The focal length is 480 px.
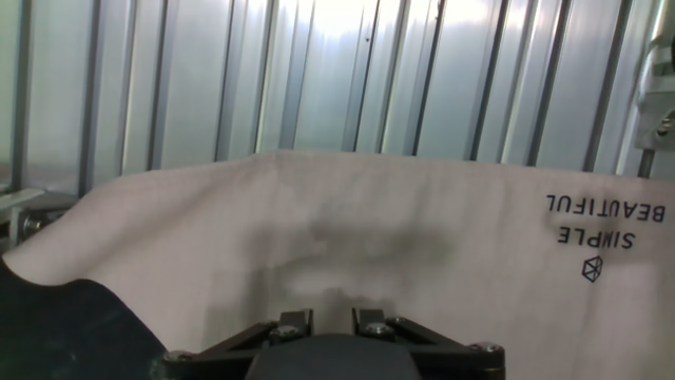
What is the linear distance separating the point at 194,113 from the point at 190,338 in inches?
5.75

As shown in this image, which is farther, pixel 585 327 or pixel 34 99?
pixel 585 327

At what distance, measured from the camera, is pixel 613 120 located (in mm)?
312

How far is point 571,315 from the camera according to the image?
327 mm

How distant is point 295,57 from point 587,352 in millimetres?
282

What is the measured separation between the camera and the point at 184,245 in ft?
0.993

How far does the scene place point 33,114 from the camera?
290mm

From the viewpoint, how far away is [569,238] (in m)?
0.319

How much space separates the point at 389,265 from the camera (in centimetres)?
31.5

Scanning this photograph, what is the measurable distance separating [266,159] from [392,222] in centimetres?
9.1

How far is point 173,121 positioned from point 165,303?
11.7 cm

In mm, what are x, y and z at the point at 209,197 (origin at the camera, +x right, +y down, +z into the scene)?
(-80, 7, 291)

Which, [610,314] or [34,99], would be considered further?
[610,314]

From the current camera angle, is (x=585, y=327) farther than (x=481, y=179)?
Yes

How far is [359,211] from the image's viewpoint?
0.308 metres

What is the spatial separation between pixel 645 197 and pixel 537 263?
83 millimetres

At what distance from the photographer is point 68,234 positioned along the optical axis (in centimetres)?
25.8

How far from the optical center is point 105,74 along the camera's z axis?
289 mm

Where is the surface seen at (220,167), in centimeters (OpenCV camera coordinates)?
(-7.0, -1.1, 27.7)

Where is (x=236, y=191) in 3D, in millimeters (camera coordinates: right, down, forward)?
(-65, 4, 297)

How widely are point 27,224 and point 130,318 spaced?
0.087 meters
